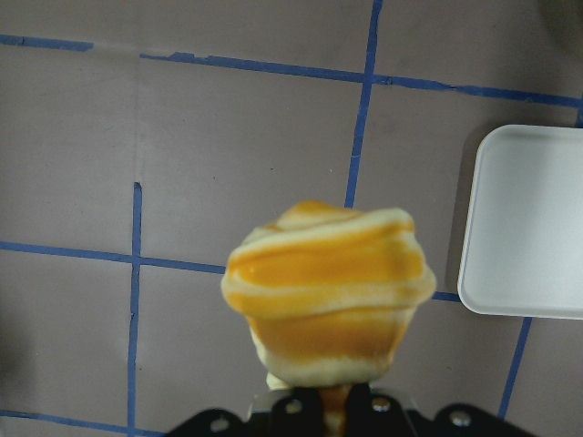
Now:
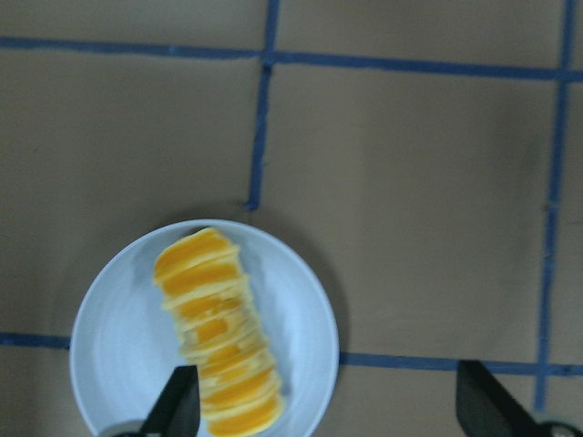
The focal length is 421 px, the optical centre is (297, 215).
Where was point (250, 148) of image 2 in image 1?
out of view
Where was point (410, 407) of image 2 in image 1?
[266, 100]
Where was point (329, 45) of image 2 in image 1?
out of view
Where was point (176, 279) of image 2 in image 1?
out of view
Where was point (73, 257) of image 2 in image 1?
out of view
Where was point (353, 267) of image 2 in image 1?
out of view
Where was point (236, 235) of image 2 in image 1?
out of view
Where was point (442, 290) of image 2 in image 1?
[295, 7]
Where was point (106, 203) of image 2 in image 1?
out of view
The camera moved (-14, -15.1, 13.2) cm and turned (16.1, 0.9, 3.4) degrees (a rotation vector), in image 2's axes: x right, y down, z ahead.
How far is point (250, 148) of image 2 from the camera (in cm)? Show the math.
Match in image 1: out of view, so can't triangulate
Depth by eye ≈ 35.7 cm
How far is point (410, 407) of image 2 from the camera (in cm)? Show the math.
Match in image 1: (266, 100)
Lens distortion: small
With the camera's turn undone = (266, 100) rotated by (-16.1, -0.9, -3.4) degrees = (257, 223)
Shift in y = 223 − 407 = -184 px
Pixels from centre = 223 − 215 = 8 px
Depth = (focal length × move down − pixels from centre × move ahead) ÷ shift = (421 × (-15.1) − 8 × 13.2) ÷ (-184) = (-6357.1 − 105.6) ÷ (-184) = -6462.7 ÷ (-184) = 35.1 cm
